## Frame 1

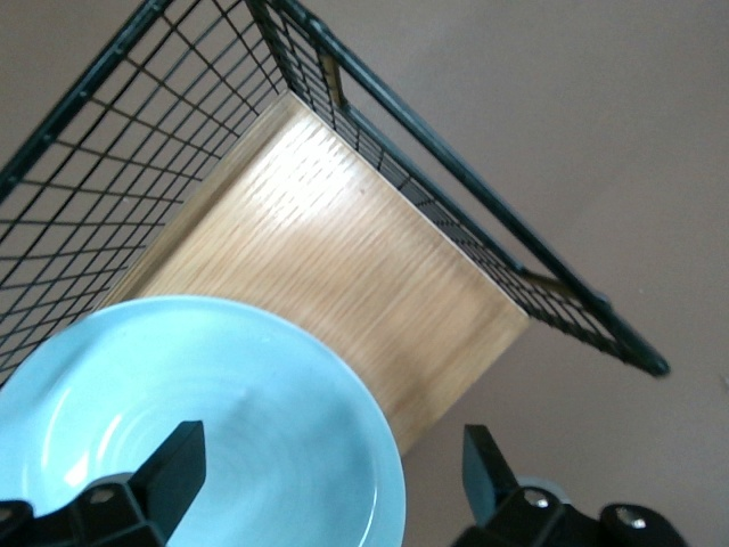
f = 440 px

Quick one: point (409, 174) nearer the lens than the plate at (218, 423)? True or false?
True
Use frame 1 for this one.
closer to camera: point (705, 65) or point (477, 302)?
Point (477, 302)
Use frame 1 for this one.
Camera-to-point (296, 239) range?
7.8 inches
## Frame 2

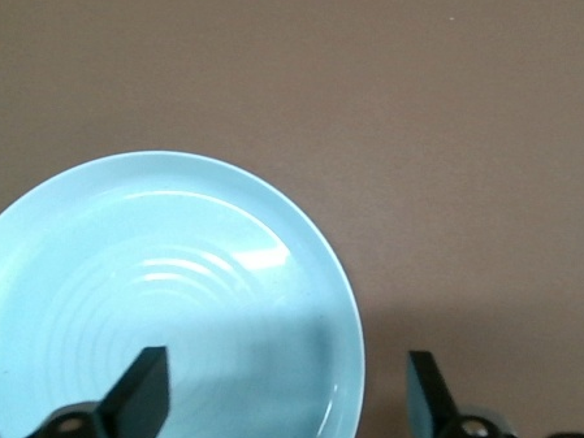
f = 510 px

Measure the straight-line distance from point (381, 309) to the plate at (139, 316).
4.4 inches
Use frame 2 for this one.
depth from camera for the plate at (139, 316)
9.3 inches
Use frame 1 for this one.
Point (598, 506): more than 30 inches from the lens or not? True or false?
False
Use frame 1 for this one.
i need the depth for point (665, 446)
14.9 inches
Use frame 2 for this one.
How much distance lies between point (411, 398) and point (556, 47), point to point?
7.7 inches
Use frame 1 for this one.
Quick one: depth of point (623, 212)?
14.0 inches
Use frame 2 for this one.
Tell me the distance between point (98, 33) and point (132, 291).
5.2 inches
